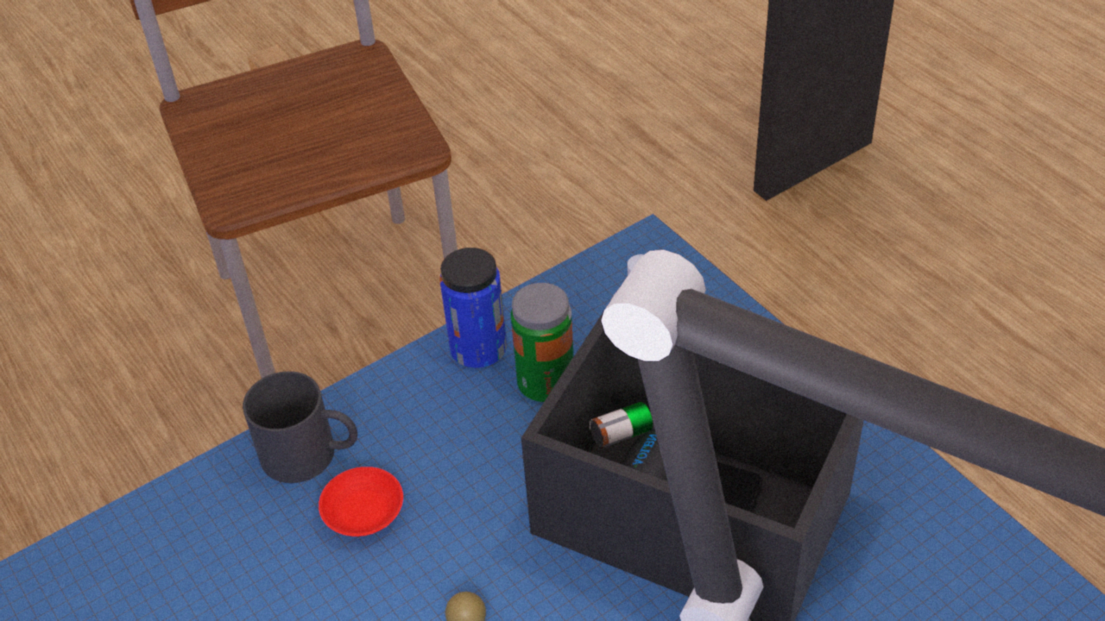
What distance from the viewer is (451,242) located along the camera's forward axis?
2.487m

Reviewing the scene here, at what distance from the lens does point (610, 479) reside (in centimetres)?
135.9

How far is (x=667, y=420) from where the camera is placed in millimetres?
1127

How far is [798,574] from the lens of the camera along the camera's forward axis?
1332mm

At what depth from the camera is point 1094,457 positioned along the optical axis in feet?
3.141

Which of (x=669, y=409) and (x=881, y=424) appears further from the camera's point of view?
(x=669, y=409)

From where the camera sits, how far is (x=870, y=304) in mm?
2694

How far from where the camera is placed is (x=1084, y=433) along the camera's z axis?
2.450 meters

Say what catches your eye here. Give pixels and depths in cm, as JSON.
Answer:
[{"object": "jar", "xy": [473, 307], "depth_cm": 159.6}]

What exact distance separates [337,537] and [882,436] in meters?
0.633

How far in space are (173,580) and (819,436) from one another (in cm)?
71.8

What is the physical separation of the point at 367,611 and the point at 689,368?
539mm

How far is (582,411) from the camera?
4.931 feet

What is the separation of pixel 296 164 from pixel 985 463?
1608mm

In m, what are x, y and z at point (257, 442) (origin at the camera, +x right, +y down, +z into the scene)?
(-0.332, 0.148, 1.532)

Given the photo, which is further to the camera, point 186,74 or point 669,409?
point 186,74

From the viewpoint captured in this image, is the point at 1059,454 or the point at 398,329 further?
the point at 398,329

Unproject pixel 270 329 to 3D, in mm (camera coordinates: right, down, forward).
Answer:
(-563, 37, 2723)
